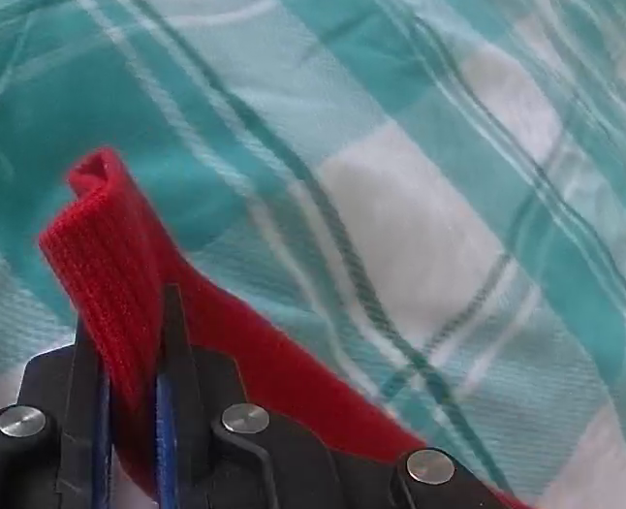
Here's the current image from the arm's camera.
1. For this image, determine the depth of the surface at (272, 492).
About 7.0 centimeters from the camera.
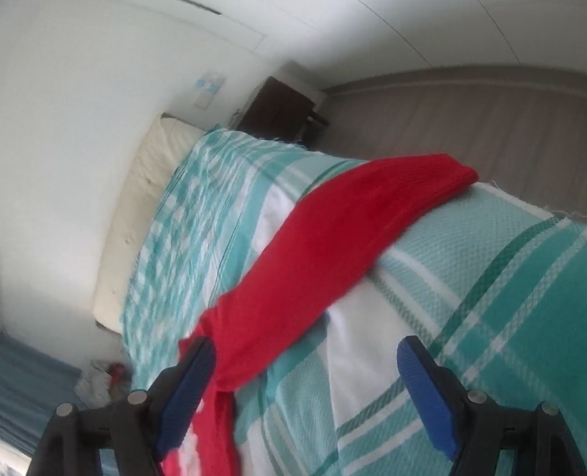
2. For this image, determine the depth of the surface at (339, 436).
About 13.1 centimeters from the camera.
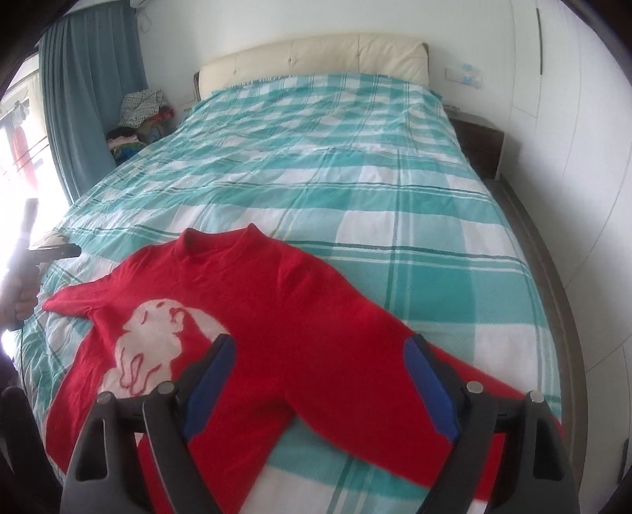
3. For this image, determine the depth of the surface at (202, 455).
About 15.8 centimeters from the camera.
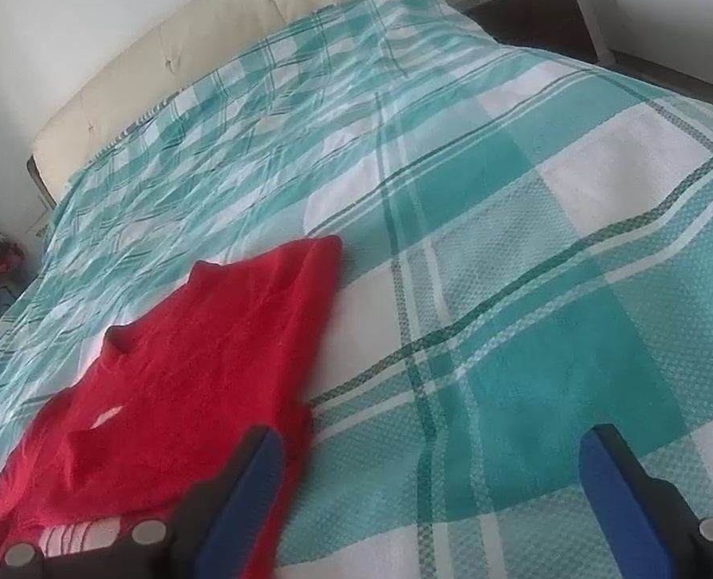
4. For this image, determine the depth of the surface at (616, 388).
About 15.0 centimeters from the camera.
